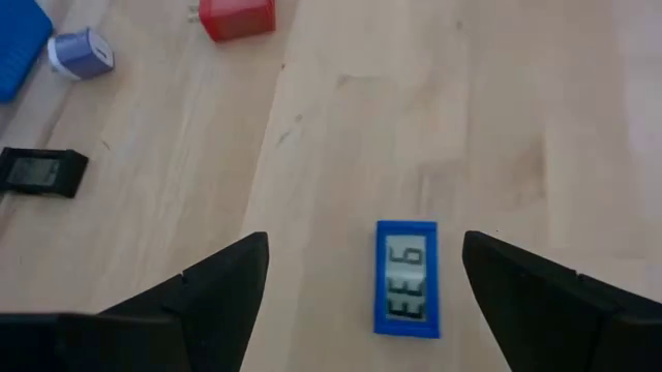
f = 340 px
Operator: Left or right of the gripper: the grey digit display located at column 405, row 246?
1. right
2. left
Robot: 1. right
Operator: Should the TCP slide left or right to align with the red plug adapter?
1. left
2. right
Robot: 1. left
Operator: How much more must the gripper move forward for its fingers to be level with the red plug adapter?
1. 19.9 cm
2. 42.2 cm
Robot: 1. 19.9 cm
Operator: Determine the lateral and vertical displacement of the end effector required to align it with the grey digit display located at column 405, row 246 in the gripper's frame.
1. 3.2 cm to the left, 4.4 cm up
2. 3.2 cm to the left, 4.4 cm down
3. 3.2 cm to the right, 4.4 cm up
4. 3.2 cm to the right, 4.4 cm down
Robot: 4. 3.2 cm to the right, 4.4 cm down
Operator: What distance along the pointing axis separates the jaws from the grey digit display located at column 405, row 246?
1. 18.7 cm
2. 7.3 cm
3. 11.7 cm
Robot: 2. 7.3 cm
